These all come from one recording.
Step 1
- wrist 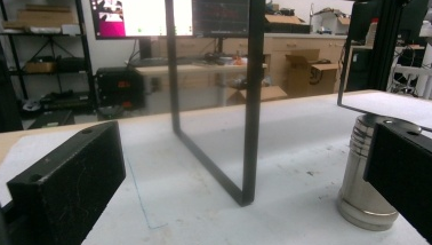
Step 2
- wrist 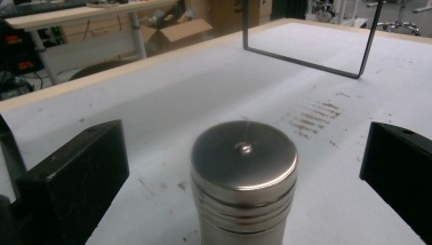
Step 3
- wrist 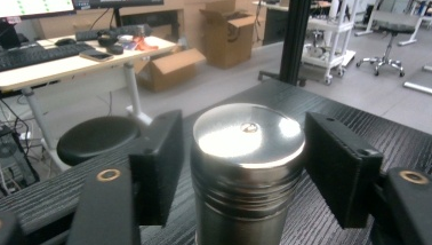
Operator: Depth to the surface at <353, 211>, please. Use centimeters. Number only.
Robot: 7.0
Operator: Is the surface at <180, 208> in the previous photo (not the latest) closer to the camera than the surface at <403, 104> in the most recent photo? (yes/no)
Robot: yes
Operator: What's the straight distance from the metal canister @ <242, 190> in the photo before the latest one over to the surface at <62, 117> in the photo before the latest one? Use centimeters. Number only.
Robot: 26.5
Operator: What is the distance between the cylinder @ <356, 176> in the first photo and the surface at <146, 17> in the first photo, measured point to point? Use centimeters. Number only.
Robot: 158.7
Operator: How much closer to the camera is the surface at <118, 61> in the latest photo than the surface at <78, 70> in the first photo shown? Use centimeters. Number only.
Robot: 137.5
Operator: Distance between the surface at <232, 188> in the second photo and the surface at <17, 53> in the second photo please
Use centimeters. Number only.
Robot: 261.8
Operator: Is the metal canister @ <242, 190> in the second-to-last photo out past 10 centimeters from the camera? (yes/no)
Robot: no
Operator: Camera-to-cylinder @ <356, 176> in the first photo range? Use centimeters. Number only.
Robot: 18.2
